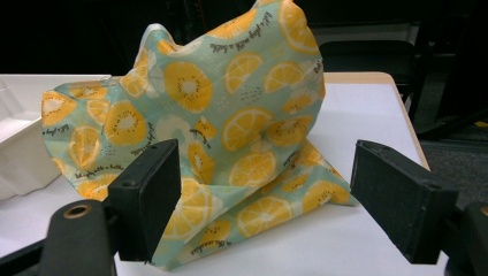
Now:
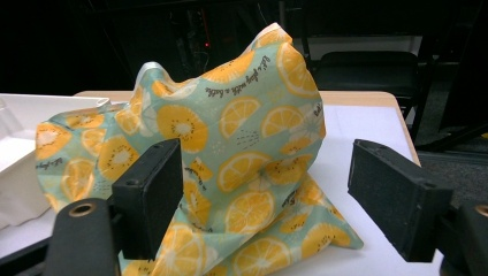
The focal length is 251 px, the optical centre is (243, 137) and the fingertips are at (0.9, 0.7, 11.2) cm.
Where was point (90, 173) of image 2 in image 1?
[96, 139]
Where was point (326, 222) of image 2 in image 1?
[326, 179]
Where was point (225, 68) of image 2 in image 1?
[228, 25]
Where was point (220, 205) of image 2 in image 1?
[223, 166]
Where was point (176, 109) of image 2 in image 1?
[182, 66]
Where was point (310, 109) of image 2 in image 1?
[310, 66]
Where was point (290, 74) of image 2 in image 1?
[291, 29]
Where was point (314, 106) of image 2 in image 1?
[315, 63]
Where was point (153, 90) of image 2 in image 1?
[158, 49]
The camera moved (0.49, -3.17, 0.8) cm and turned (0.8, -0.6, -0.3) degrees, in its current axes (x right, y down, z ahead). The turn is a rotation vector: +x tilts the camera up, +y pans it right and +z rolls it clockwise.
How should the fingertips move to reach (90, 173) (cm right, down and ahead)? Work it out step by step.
Same point in image 1: (96, 139)
Lens distortion: small
Corrected for the turn = (96, 139) rotated by (-0.8, 0.6, 0.3) degrees = (99, 142)
Parallax in y = 142 − 173 = -31 px
Pixels from centre = 142 − 137 = 5 px
Depth = (focal length × move down − pixels from centre × move ahead) ÷ parallax = (251 × (-3.17) − 5 × 0.8) ÷ (-31) = (-795.67 − 4) ÷ (-31) = -799.67 ÷ (-31) = 25.8 cm
Right of the camera ≈ -15.9 cm
Down from the camera ≈ 3.7 cm
From the fingertips = (right, down, depth) − fingertips = (-15.9, 3.7, 25.8) − (0.9, 0.7, 11.2) = (-16.8, 3.0, 14.6) cm
Would the fingertips close on that exact spot? no
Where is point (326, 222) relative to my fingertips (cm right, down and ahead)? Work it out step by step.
Same point in image 1: (326, 179)
Lens distortion: small
Corrected for the turn = (326, 179) rotated by (-0.8, 0.6, 0.3) degrees = (329, 183)
Parallax in y = 183 − 222 = -39 px
Pixels from centre = 183 − 137 = 46 px
Depth = (focal length × move down − pixels from centre × move ahead) ÷ parallax = (251 × (-3.17) − 46 × 0.8) ÷ (-39) = (-795.67 − 36.8) ÷ (-39) = -832.47 ÷ (-39) = 21.3 cm
Right of the camera = (x − centre x) × depth ÷ focal length = (326 − 243) × 21.3 ÷ 251 = 7.0 cm
Down from the camera = (y − centre y) × depth ÷ focal length = (222 − 137) × 21.3 ÷ 251 = 7.2 cm
From the fingertips = (right, down, depth) − fingertips = (7.0, 7.2, 21.3) − (0.9, 0.7, 11.2) = (6.1, 6.5, 10.1) cm
Would the fingertips close on that exact spot? no
